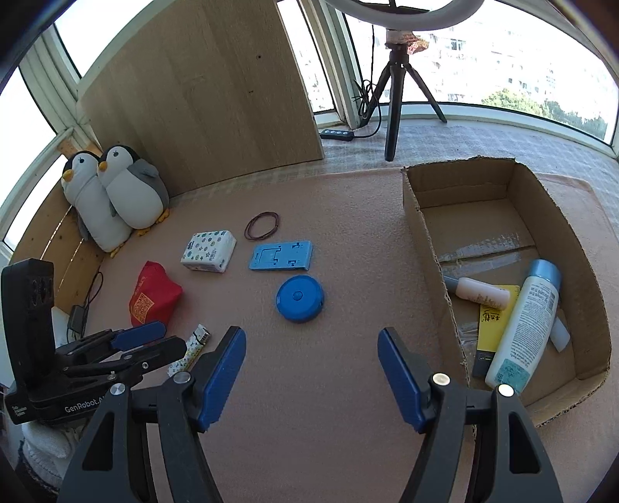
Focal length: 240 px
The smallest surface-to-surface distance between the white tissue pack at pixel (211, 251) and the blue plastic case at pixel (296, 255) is 3.3 centimetres.
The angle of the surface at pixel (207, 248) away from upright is 87°.
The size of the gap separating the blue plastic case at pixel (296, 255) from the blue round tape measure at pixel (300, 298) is 1.6 centimetres.
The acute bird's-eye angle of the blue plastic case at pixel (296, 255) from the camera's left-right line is 11°.
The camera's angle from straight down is 39°.
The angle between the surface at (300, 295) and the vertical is 87°.
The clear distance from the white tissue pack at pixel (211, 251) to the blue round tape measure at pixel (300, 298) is 9.6 centimetres.
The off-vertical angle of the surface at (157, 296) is 63°.
